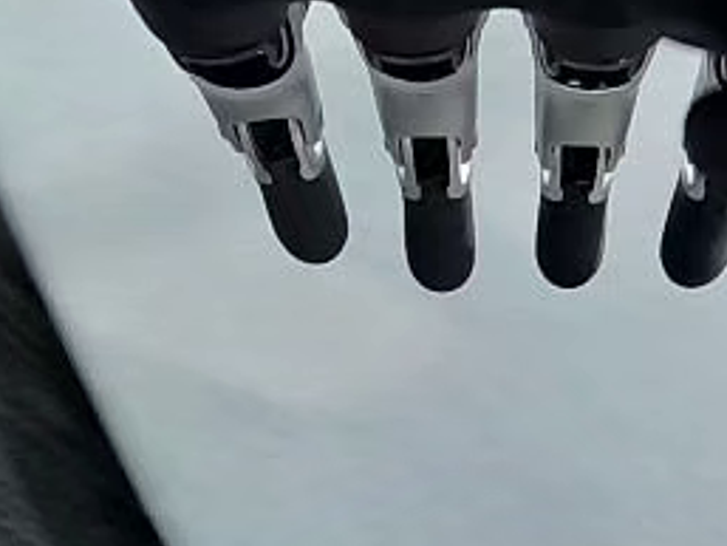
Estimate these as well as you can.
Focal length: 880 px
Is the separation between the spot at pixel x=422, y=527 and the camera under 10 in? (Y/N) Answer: N
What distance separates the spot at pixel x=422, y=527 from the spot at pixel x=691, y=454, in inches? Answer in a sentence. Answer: The distance separating the spot at pixel x=422, y=527 and the spot at pixel x=691, y=454 is roughly 5.3 in.
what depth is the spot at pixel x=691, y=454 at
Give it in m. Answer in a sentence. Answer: The distance from the camera to the spot at pixel x=691, y=454 is 0.387 m.
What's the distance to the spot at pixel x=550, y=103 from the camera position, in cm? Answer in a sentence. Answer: Seen from the camera, the spot at pixel x=550, y=103 lies at a depth of 16.9 cm.
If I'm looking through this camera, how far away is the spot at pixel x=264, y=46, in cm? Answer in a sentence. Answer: The distance between the lens and the spot at pixel x=264, y=46 is 14.1 cm.
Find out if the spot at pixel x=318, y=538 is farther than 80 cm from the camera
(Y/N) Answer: N
